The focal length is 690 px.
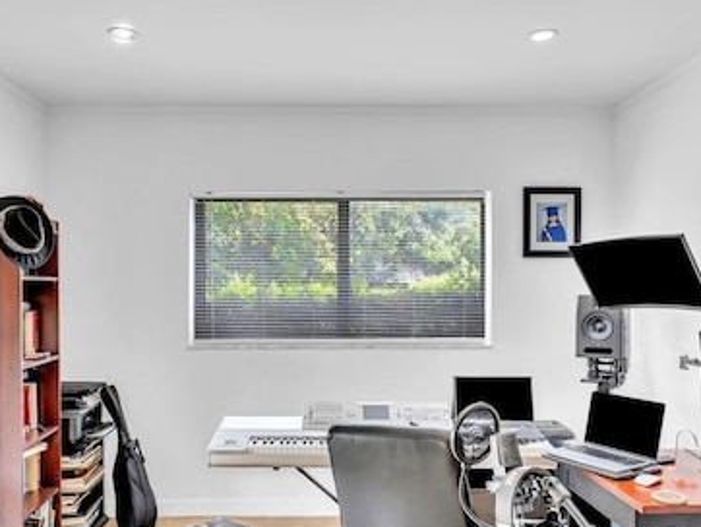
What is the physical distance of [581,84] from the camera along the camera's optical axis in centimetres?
375

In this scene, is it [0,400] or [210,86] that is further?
[210,86]

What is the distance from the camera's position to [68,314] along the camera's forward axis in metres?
4.09

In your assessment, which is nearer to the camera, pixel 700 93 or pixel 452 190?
pixel 700 93

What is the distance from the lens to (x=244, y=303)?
4.19m

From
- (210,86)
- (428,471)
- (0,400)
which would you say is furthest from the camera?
(210,86)

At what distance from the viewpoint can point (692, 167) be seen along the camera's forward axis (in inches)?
134

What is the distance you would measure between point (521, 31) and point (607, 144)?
1513mm

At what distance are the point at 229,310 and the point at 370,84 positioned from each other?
1571 mm

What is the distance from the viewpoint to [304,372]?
4128 millimetres

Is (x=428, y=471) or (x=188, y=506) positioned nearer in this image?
(x=428, y=471)

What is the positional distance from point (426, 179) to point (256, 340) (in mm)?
1416

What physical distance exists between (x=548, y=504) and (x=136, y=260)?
329 cm

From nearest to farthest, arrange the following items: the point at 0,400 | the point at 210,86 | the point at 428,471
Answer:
the point at 428,471, the point at 0,400, the point at 210,86

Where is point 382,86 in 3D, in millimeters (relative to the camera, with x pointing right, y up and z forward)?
(167, 932, 3727)

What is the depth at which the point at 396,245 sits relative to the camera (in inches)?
167

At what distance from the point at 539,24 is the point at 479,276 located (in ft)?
5.67

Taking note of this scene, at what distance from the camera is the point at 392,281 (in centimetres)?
424

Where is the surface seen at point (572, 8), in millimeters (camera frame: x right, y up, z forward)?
(855, 978, 2753)

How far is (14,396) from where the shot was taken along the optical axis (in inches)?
120

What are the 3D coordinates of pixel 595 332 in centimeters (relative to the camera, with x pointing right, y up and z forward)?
(121, -34, 342)

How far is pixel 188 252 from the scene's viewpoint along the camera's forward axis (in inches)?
163

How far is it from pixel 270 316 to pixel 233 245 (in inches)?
19.3
